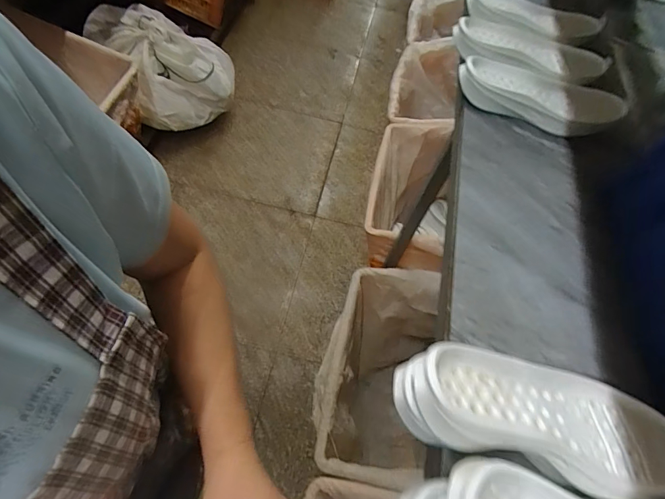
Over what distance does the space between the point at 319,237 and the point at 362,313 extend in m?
0.654

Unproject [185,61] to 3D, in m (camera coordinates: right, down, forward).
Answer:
(-0.651, -0.831, 1.741)

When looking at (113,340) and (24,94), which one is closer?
(24,94)

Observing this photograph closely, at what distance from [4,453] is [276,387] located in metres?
1.215

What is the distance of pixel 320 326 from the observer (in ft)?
4.825

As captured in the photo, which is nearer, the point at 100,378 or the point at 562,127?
the point at 100,378

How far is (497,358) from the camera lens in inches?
14.88

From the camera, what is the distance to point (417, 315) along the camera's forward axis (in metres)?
1.001

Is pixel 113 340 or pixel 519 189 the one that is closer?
pixel 113 340

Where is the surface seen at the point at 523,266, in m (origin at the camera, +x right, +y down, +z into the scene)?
(0.259, 0.024, 0.534)

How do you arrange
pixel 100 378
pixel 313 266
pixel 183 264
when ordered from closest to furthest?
pixel 100 378
pixel 183 264
pixel 313 266

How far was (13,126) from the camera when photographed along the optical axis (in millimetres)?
170

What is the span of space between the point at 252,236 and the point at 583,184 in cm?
127.7

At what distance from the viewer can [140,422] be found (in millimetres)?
250

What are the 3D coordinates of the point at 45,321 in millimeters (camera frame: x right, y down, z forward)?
(-139, 35, 190)

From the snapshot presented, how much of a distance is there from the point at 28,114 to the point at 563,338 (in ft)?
1.792

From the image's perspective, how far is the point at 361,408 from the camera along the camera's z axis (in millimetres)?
1195

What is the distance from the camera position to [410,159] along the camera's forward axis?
1327mm

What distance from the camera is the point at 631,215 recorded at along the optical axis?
21.50 inches

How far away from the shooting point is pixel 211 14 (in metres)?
2.449

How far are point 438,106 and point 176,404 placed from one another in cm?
152.3

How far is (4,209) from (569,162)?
2.396ft

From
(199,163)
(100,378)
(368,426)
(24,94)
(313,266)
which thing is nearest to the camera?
(24,94)
